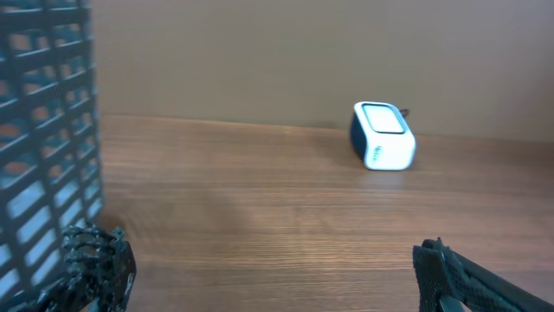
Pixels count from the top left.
For this image, is the spot at pixel column 375, row 226 less than 30 cm away from the camera? (Y/N)
=> N.
Hey, which is nearer the camera, the spot at pixel column 499, row 110 or the spot at pixel column 509, row 219? Answer in a sentence.
=> Between the spot at pixel column 499, row 110 and the spot at pixel column 509, row 219, the one more in the foreground is the spot at pixel column 509, row 219.
Which is farther from the spot the photo was taken from, the spot at pixel column 22, row 130 or the spot at pixel column 161, row 102? Answer in a sentence.
=> Given the spot at pixel column 22, row 130 and the spot at pixel column 161, row 102, the farther one from the lens is the spot at pixel column 161, row 102.
which one closer to camera, the spot at pixel column 519, row 61 or the spot at pixel column 116, row 182? Answer in a sentence.
=> In the comparison between the spot at pixel column 519, row 61 and the spot at pixel column 116, row 182, the closer to the camera is the spot at pixel column 116, row 182.
From the spot at pixel column 499, row 110, how far is the spot at pixel column 509, row 219? No need to be exact. Answer in a sentence.
=> Going straight from the spot at pixel column 499, row 110 to the spot at pixel column 509, row 219 covers 37 cm.
